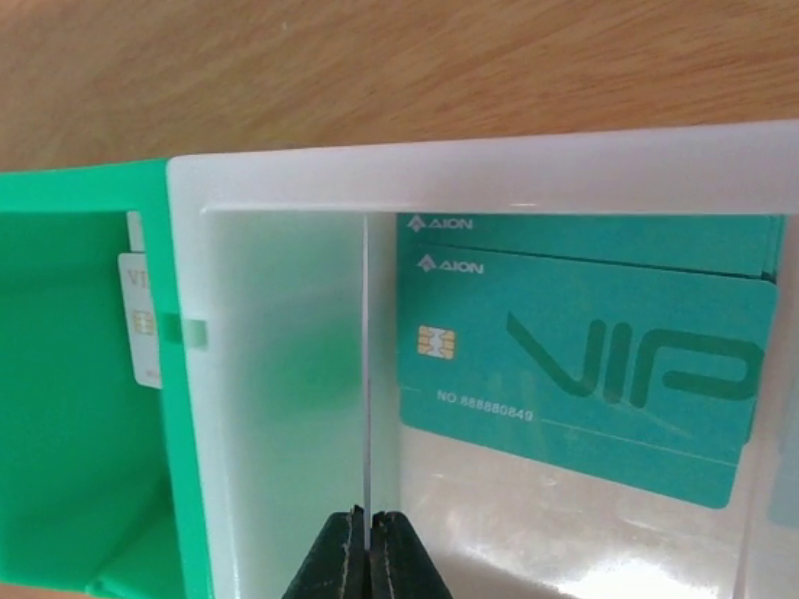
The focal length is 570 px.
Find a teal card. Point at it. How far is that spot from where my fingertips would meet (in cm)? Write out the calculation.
Where the fingertips would meet: at (367, 540), depth ~ 9.5 cm
Teal card: at (604, 371), depth ~ 13.8 cm
Forward = object depth - fingertip depth = 13.8 - 9.5 = 4.3 cm
Right of the fingertips ~ 5.8 cm
Down from the fingertips ~ -2.6 cm
Total distance = sqrt(forward**2 + right**2 + down**2) = sqrt(4.3**2 + 5.8**2 + (-2.6)**2) = 7.7 cm
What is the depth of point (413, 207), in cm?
8.8
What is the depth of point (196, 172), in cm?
10.9
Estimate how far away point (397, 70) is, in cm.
16.3
